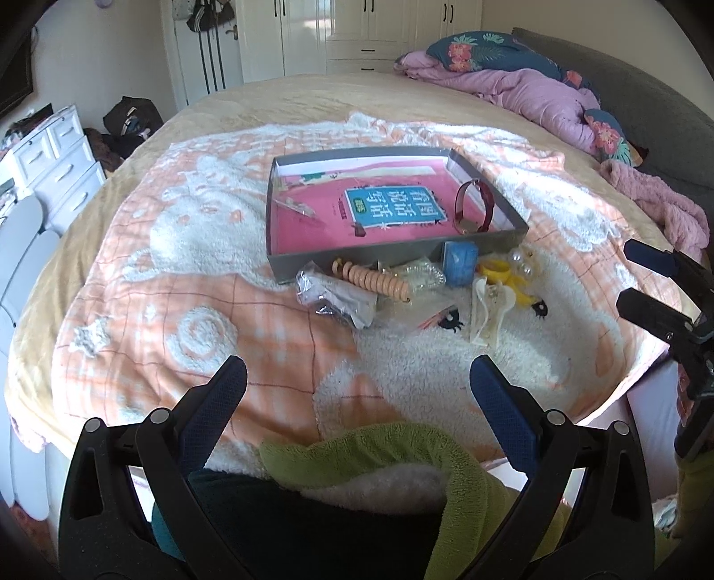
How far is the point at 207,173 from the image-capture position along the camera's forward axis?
426 mm

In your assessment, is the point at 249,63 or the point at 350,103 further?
the point at 249,63

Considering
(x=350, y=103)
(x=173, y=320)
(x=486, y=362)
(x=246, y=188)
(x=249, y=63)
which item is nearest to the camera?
(x=486, y=362)

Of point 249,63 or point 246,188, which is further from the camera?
point 249,63

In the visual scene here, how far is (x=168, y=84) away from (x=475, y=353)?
12.071 ft

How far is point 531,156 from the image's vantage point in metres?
0.494

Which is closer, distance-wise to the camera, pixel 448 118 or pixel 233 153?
pixel 233 153

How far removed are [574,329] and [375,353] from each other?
0.737 ft

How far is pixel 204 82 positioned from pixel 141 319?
3.460 m

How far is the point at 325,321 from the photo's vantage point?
0.792 ft

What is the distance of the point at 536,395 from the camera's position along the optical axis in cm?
19.7

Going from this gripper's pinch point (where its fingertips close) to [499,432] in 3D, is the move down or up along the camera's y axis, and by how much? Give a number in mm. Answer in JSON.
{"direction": "down", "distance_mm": 17}

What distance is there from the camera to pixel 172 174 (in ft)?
1.431

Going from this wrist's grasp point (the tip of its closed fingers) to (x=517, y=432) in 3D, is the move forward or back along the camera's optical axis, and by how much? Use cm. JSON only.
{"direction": "back", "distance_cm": 6.5}

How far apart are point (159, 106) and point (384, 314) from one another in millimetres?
3302

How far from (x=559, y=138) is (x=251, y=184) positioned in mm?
1153

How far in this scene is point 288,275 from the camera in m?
0.265

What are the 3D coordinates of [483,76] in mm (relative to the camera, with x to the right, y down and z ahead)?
(630, -1038, 964)

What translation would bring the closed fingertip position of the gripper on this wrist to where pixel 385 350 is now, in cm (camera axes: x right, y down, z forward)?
(2.4, 2.1, 9.5)

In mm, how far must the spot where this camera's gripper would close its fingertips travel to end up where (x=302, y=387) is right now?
95

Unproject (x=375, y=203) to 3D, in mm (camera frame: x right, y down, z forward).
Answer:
(25, -107, 353)

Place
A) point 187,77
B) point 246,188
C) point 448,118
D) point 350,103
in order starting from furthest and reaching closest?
point 187,77 → point 350,103 → point 448,118 → point 246,188

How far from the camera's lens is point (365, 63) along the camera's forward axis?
2.007m

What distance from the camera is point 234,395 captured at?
3.78 inches

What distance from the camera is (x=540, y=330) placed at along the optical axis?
0.233 m

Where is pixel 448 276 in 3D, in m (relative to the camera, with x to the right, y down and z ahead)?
(0.092, -0.008, 0.264)

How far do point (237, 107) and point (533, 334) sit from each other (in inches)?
42.50
